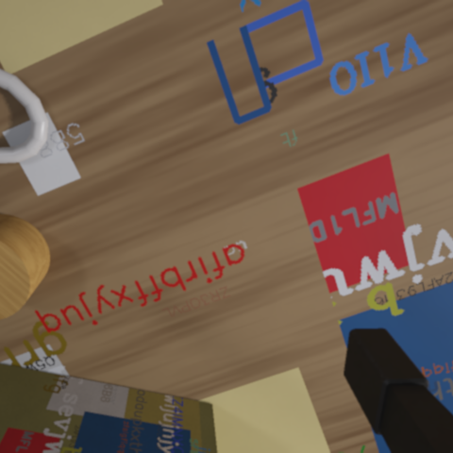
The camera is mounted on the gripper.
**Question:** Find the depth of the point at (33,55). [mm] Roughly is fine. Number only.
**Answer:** 137

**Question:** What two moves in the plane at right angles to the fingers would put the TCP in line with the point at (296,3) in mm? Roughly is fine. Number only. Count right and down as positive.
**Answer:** 48, -89

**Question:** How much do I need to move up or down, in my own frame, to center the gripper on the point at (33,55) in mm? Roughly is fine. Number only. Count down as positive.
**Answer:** -71

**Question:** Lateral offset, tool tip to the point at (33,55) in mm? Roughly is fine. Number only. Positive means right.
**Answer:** -47

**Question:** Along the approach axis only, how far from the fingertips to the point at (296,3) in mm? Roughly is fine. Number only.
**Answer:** 80

